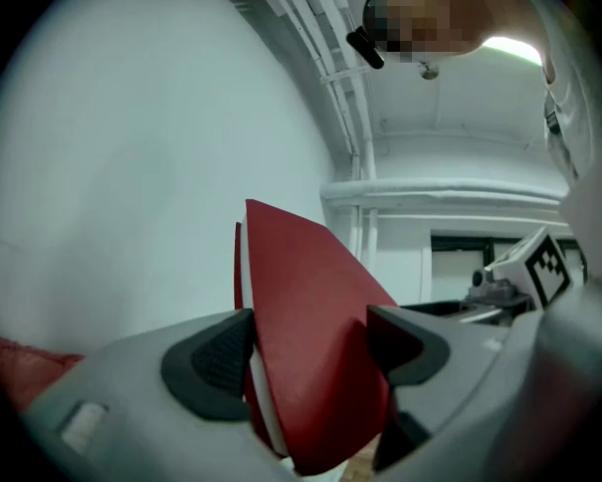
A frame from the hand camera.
(1) Which object, the surface at <415, 138> or the surface at <279, 249>, has more distance to the camera?
Solution: The surface at <415, 138>
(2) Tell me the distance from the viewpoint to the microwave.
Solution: This photo doesn't show any microwave.
(3) please estimate depth for the red book
Solution: About 0.07 m
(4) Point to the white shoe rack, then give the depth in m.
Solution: I don't see any white shoe rack in this image.
(5) The surface at <414, 129> — depth?
Solution: About 1.35 m
